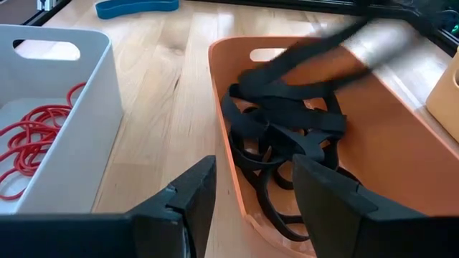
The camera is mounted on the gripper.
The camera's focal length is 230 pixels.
Input: What's the lateral misalignment of the orange basket at pixel 396,155 relative to the jaws?
a: left by 128 millimetres
b: right by 128 millimetres
Output: b: right by 128 millimetres
Input: Are my fingertips within 600 millimetres of the white basket at pixel 37,79?
a: No
b: Yes
Output: b: Yes
Input: How far does the arm still need to advance before the fingertips are even with the orange basket at pixel 396,155?
a: 35 millimetres
b: 76 millimetres
Output: b: 76 millimetres
